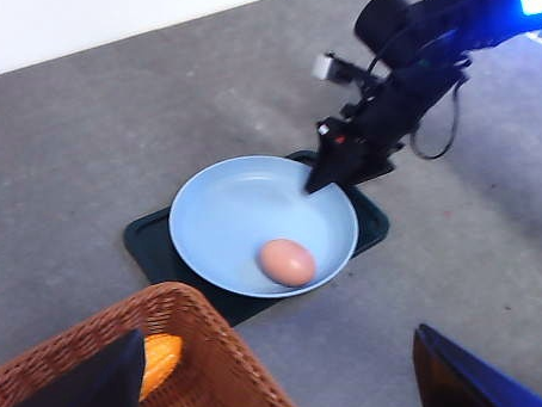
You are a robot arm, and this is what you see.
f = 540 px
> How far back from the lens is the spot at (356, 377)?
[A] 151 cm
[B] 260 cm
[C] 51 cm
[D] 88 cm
C
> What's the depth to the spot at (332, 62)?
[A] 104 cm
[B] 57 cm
B
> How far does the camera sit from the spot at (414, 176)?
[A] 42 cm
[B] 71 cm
B
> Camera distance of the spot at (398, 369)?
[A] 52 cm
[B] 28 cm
A
